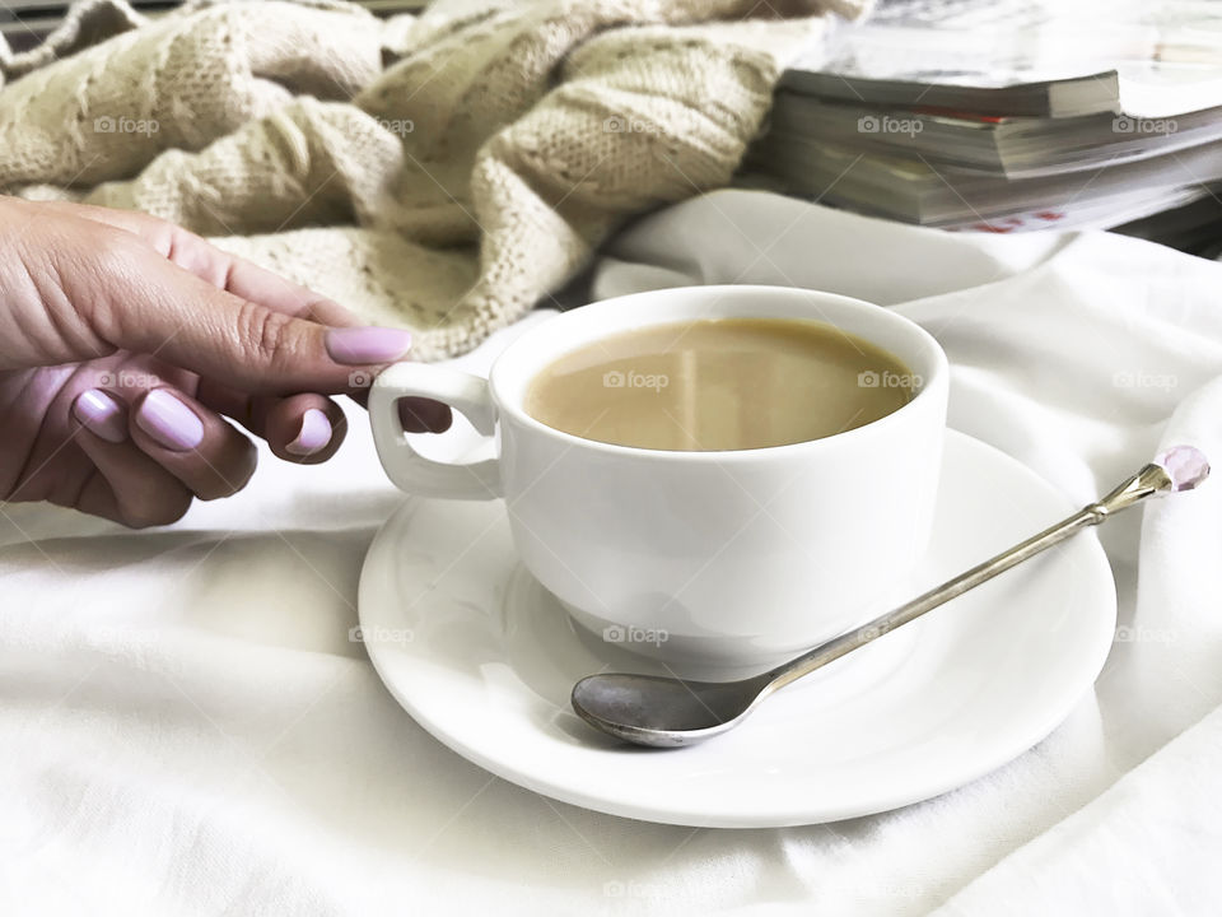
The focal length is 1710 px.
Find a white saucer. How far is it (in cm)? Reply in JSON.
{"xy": [793, 738], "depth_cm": 31.7}
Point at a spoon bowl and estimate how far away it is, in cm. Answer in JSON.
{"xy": [665, 706], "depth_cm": 31.9}
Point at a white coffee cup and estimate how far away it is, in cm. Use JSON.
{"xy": [695, 511], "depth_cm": 31.6}
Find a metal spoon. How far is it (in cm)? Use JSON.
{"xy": [736, 701], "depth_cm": 32.1}
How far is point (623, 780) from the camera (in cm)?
30.0
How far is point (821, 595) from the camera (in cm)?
32.9
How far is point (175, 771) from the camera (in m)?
0.330
